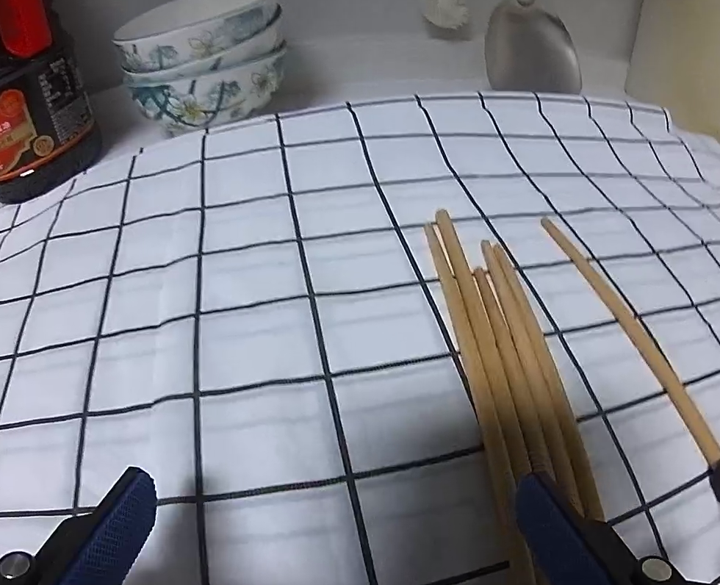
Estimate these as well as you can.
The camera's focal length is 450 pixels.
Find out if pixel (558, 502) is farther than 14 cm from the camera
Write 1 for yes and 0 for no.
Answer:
0
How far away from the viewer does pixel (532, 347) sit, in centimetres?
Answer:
approx. 16.0 cm
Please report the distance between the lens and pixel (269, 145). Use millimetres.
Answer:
approx. 251 mm
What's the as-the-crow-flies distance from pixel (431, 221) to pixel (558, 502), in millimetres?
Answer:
approx. 155 mm
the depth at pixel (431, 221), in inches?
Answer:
approx. 8.6 in
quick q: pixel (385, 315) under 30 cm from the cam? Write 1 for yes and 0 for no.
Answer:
1
